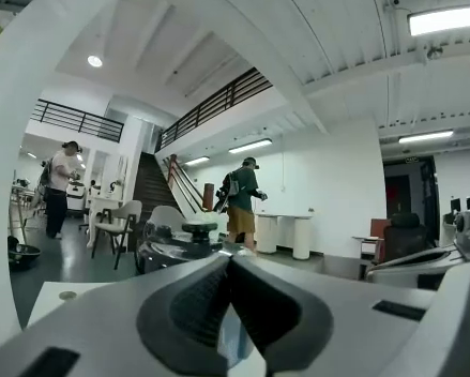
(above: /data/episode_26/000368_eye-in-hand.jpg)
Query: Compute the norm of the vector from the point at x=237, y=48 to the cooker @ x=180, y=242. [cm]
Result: 183
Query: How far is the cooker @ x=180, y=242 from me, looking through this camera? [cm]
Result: 31
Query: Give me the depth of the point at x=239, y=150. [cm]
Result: 375
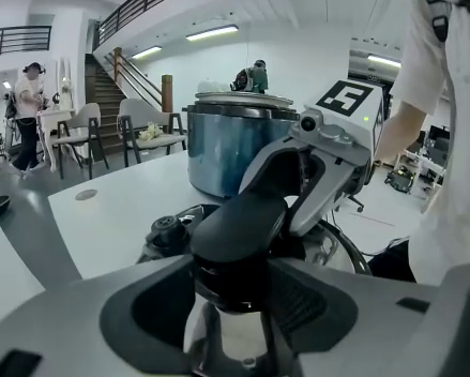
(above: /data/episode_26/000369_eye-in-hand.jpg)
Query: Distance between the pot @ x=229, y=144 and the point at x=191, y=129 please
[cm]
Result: 9
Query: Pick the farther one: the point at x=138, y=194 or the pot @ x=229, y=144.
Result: point at x=138, y=194
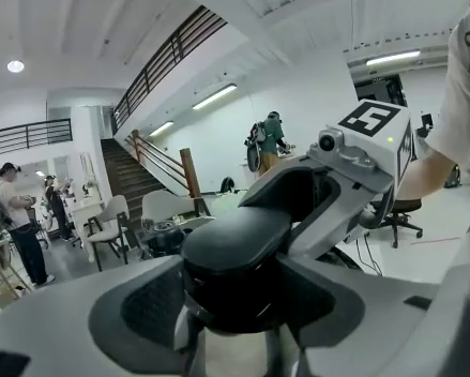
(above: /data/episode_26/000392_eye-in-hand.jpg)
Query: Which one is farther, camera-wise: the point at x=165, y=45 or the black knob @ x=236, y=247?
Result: point at x=165, y=45
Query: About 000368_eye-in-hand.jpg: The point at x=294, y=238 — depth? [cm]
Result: 272
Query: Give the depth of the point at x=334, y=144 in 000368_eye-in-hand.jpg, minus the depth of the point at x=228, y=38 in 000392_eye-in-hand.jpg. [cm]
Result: 110
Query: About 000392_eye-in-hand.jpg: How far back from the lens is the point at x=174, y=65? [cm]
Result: 244
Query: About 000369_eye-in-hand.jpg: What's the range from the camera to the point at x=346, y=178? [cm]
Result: 14
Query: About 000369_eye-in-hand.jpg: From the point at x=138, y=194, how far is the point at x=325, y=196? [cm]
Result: 38
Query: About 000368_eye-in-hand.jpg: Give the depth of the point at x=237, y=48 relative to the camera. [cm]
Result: 131
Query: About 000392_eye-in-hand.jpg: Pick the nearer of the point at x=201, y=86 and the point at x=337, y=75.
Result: point at x=337, y=75
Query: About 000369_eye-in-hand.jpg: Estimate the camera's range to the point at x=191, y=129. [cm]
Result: 30
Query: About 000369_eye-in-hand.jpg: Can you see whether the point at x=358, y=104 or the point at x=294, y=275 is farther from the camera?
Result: point at x=358, y=104
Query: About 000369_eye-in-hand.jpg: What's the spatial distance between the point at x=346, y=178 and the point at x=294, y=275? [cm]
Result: 12
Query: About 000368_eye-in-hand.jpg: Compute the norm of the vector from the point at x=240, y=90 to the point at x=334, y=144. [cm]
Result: 217
